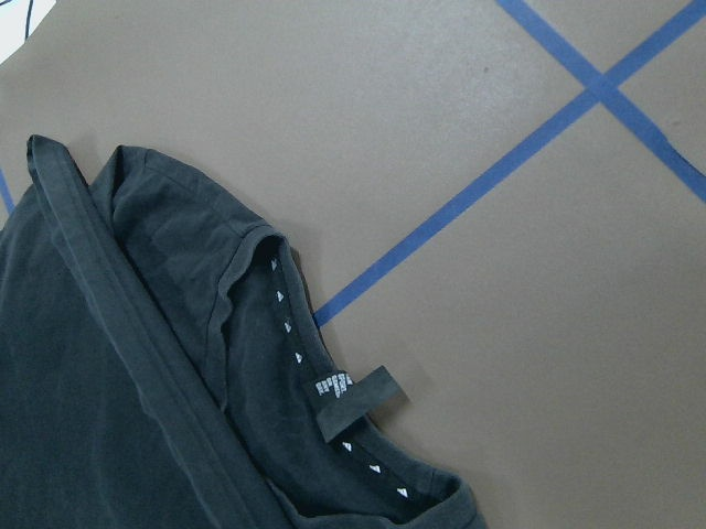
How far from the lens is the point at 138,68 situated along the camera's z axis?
15.96 inches

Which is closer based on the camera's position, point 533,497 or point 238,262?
point 533,497

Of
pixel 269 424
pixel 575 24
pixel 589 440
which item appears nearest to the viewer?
pixel 589 440

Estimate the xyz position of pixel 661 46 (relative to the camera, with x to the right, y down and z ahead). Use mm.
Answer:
(152, -107, 252)

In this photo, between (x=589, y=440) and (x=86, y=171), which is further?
(x=86, y=171)

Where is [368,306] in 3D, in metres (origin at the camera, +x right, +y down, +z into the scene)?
(0.009, 0.026, 0.298)

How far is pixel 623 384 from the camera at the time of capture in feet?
0.789

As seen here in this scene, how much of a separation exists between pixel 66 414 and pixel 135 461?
80 millimetres

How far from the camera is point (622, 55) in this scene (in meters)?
0.259

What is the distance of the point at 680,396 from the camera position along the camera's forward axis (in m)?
0.230

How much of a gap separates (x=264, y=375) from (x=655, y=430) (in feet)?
0.697

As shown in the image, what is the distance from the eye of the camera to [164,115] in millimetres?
386

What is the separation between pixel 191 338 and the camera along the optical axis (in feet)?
1.138

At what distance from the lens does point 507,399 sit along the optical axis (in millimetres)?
260

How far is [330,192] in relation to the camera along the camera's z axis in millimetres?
318

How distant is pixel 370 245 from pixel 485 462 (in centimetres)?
13.3

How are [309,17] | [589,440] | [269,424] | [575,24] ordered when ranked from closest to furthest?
[589,440] < [575,24] < [269,424] < [309,17]

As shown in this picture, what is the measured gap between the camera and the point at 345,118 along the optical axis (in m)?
0.322

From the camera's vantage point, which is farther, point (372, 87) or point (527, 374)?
point (372, 87)

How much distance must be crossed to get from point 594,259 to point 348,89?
0.587 ft

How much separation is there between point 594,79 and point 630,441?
180 mm

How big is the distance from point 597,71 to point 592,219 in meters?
0.079

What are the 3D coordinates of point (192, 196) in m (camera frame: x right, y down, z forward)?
(-0.111, -0.045, 0.350)
